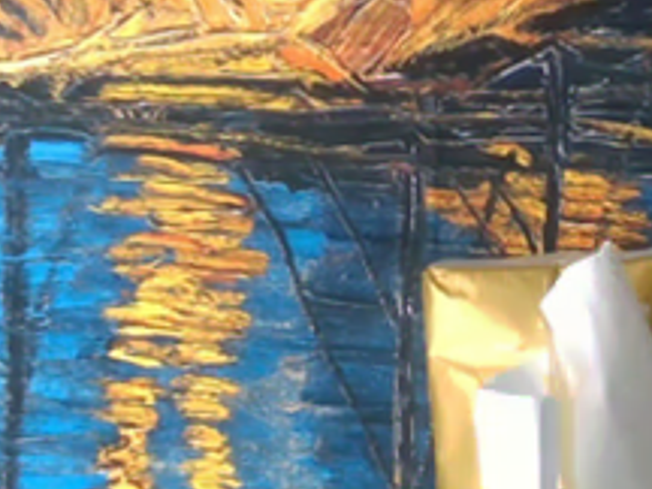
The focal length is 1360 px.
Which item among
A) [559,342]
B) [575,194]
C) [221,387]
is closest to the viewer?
[559,342]

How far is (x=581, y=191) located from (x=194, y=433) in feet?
0.548

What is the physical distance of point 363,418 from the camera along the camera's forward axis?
50.1cm

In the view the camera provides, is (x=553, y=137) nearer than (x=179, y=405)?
Yes

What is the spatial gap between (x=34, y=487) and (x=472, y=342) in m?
0.189

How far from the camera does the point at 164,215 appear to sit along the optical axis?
51.6cm

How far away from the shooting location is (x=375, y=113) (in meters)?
0.497

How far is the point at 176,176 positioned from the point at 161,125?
0.019 metres

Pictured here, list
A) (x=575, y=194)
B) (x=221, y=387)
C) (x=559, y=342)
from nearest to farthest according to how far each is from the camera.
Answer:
(x=559, y=342) → (x=575, y=194) → (x=221, y=387)

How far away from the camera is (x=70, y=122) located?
523 mm

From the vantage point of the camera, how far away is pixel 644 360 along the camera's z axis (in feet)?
1.317

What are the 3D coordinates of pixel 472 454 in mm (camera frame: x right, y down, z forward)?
(46, 68, 436)

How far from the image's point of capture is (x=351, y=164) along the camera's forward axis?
500 millimetres

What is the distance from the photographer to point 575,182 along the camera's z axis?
1.579 feet

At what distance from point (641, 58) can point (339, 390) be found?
0.162m

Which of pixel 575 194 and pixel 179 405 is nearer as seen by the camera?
pixel 575 194

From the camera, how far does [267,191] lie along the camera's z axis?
1.663ft

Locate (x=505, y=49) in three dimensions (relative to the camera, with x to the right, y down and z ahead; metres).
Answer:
(0.064, -0.070, 0.486)

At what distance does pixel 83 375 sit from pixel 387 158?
0.138 m

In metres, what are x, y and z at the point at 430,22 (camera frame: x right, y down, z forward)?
(0.037, -0.080, 0.492)

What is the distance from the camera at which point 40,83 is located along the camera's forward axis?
1.724 feet

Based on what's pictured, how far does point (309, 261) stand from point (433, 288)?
7.4 centimetres
